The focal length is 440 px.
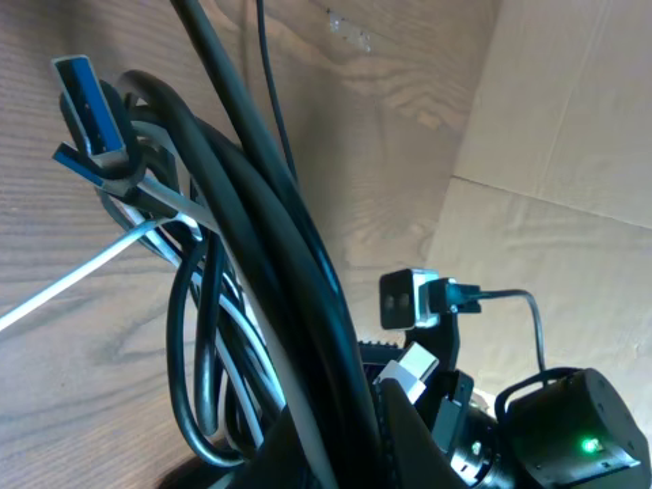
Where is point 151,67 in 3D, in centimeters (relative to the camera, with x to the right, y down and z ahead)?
(-9.9, -10.1, 25.8)

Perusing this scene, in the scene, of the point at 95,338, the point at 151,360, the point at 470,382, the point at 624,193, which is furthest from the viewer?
the point at 624,193

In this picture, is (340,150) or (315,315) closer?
(315,315)

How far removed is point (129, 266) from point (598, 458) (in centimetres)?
30.1

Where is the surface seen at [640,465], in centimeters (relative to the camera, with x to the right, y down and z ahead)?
(17.4, 12.3, 23.1)

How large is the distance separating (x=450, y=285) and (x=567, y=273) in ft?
2.076

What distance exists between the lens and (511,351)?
34.04 inches

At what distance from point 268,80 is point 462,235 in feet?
2.110

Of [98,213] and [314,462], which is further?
[98,213]

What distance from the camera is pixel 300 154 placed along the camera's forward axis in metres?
0.413

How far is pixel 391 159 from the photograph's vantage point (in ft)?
1.966

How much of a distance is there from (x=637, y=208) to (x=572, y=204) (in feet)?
0.344

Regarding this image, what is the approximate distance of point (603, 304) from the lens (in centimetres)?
77.5

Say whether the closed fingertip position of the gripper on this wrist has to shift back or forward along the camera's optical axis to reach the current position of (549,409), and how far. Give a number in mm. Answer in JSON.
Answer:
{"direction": "forward", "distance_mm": 159}

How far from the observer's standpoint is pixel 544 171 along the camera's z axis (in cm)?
80.2

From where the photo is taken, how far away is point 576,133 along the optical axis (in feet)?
2.522

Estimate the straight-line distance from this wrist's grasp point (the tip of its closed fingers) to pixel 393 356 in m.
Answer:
0.155

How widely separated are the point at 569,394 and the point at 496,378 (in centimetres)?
70.1

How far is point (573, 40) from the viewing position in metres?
0.753

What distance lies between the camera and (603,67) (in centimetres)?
73.5

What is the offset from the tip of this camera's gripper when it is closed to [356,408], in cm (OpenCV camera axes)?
(-0.1, -0.9, -2.7)

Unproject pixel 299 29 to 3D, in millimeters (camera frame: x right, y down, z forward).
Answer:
(-21, -173, 355)

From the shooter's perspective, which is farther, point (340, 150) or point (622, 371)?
point (622, 371)

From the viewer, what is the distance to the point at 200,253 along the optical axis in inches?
6.09

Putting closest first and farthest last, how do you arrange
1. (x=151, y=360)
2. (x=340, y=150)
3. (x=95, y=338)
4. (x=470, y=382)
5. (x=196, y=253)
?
(x=196, y=253) < (x=470, y=382) < (x=95, y=338) < (x=151, y=360) < (x=340, y=150)

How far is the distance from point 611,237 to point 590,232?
3.6 centimetres

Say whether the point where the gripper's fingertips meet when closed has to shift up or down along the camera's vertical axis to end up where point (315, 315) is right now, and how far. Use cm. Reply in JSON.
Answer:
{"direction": "up", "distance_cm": 2.3}
